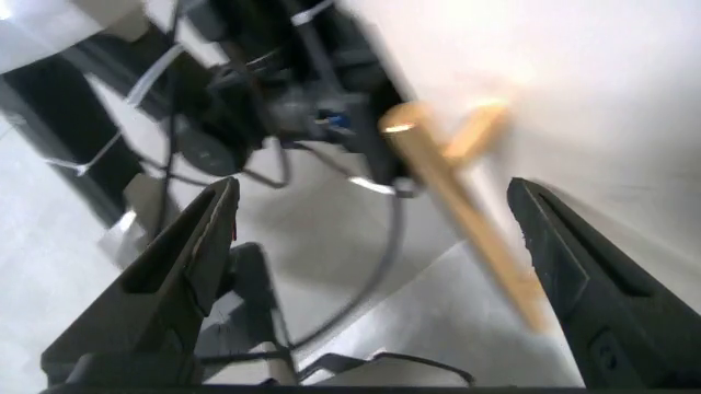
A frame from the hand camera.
the spot at pixel [477, 325] depth value = 28.5 inches.
the spot at pixel [329, 204] depth value = 28.4 inches.
the spot at pixel [475, 358] depth value = 27.0 inches.
the spot at pixel [513, 327] depth value = 27.1 inches.
the spot at pixel [278, 241] depth value = 28.8 inches.
the spot at pixel [375, 277] depth value = 33.4 inches.
